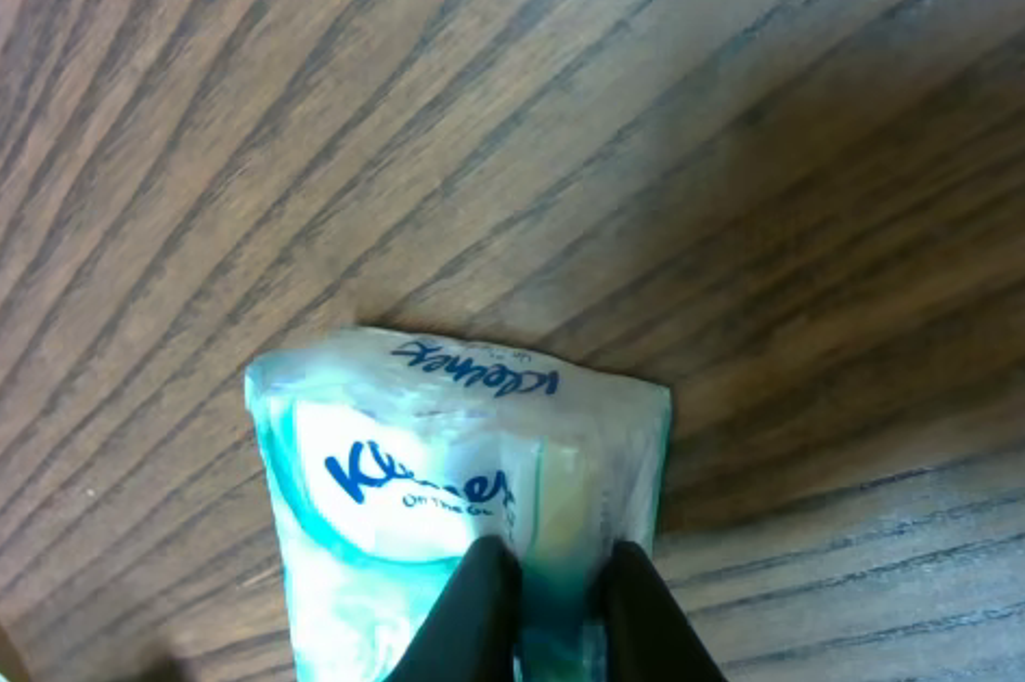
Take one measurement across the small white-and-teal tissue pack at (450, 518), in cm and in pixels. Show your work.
Physical span ~ 5.3 cm
Endpoints: (275, 520), (652, 517)
Span in pixels = sqrt((652 - 275)**2 + (520 - 517)**2) = 377 px
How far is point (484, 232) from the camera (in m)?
0.098
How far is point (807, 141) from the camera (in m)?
0.081
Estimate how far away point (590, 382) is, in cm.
9.5
